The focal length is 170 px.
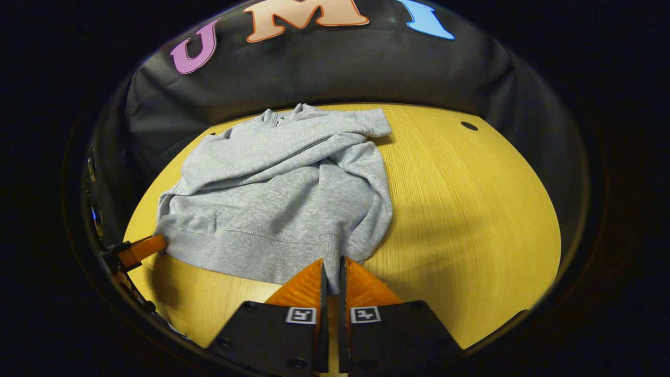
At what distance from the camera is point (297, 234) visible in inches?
6.49

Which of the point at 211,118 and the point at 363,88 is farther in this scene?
the point at 211,118

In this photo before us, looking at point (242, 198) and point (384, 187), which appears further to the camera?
point (242, 198)

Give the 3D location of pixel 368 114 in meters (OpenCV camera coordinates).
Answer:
(0.061, -0.167, 0.278)

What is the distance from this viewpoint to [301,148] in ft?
0.715

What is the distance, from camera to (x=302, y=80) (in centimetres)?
38.5

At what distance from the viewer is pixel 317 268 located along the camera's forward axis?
11.8cm

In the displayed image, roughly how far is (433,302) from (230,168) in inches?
12.55

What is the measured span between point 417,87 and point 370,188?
451mm

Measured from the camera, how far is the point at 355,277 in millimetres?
106

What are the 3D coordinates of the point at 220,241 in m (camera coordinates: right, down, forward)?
(-0.130, 0.061, 0.149)

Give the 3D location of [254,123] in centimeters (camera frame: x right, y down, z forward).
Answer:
(-21.3, -20.8, 36.8)

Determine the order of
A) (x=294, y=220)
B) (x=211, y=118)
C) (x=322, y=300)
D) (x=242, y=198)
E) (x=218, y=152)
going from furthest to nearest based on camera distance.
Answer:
(x=211, y=118), (x=218, y=152), (x=242, y=198), (x=294, y=220), (x=322, y=300)

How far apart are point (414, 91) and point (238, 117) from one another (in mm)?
607

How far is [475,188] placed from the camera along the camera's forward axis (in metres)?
0.184

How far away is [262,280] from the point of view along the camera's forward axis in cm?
13.0

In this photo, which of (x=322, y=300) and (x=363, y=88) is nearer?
(x=322, y=300)

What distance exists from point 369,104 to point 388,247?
1.489ft

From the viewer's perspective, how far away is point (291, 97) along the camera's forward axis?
0.431 m

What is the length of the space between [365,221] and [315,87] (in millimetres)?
466

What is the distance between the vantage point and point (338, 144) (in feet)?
0.678

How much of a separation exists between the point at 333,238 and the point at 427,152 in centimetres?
22.9

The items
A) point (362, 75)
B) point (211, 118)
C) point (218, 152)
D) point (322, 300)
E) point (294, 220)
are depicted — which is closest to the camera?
point (322, 300)
